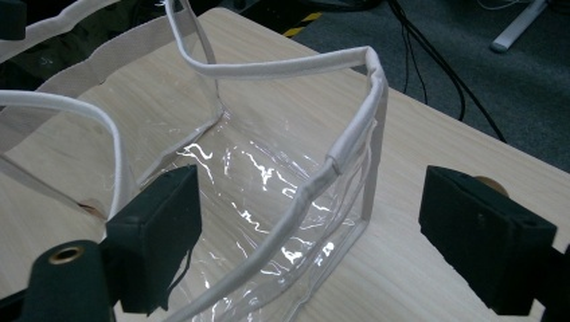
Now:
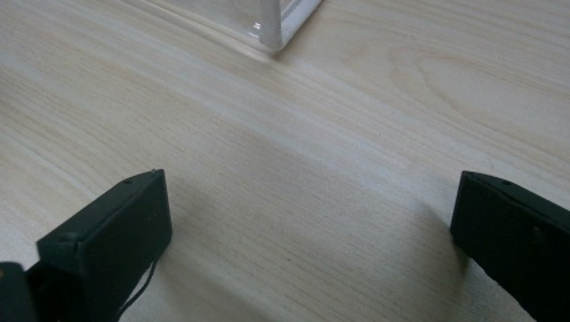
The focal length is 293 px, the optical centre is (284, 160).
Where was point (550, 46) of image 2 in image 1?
out of view
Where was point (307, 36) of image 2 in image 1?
out of view
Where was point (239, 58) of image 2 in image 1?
out of view
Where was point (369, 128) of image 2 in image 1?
out of view
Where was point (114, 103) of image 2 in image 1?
out of view
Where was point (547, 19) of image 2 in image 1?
out of view
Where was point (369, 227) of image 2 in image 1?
out of view
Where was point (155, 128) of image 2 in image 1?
out of view
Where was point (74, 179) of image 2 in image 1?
out of view
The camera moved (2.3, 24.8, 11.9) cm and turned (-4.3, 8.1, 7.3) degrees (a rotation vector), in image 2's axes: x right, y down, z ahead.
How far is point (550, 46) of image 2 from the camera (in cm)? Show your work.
Match in image 1: out of view, so can't triangulate
Estimated depth ≈ 13.6 cm
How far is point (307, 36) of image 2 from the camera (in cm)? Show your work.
Match in image 1: out of view, so can't triangulate
Estimated depth ≈ 13.9 cm
